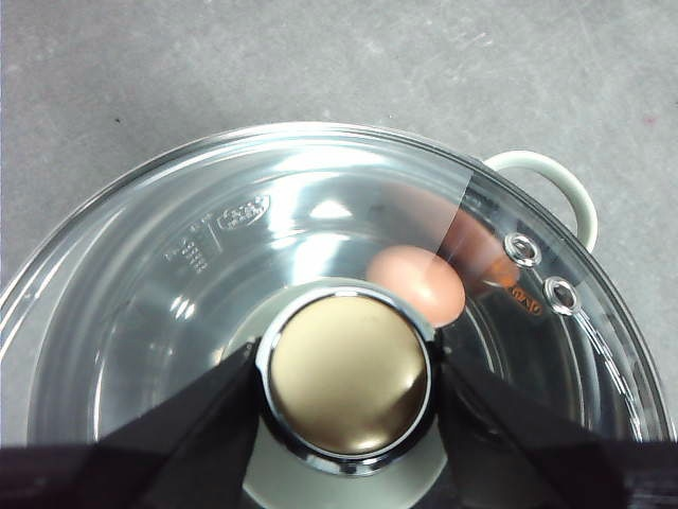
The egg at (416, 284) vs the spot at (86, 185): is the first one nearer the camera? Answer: Yes.
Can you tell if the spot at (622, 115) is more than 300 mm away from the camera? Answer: Yes.
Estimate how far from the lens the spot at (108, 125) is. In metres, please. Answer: Close to 0.359 m.
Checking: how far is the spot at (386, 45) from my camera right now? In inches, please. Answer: The depth is 16.0 in.
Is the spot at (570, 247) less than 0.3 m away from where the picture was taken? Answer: Yes.
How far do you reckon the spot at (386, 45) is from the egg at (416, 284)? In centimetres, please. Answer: Roughly 25.3 cm in a straight line.
